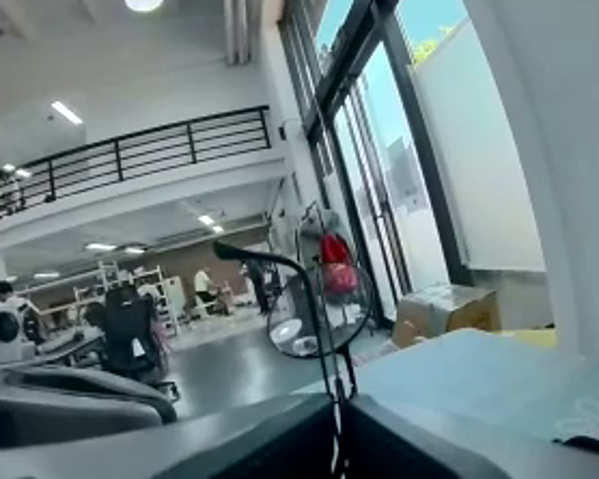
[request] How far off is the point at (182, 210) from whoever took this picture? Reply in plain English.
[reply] In camera coordinates, the point at (182, 210) has a depth of 5.256 metres.
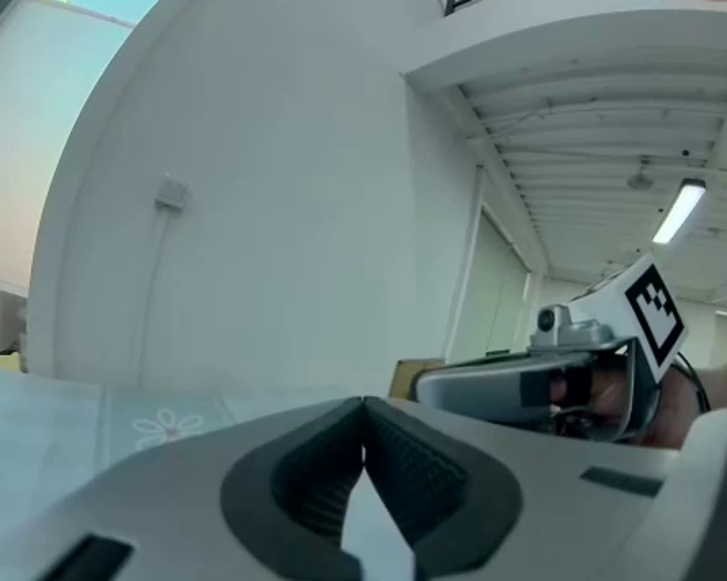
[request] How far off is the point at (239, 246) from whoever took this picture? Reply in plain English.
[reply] In camera coordinates, the point at (239, 246) has a depth of 0.802 metres.
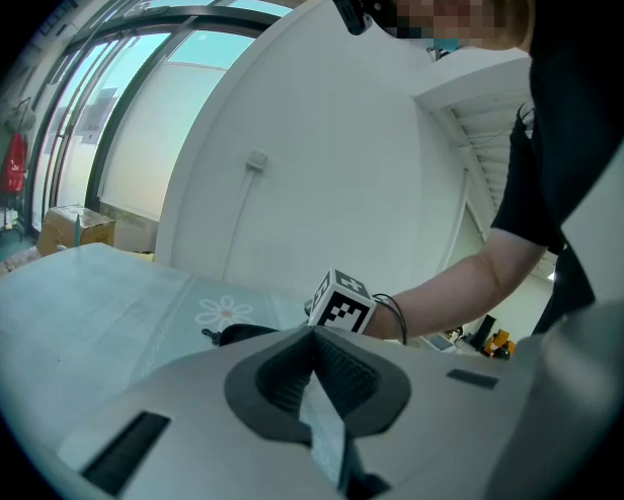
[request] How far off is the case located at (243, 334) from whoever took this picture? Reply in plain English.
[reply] In camera coordinates, the case located at (243, 334) has a depth of 0.263 metres.
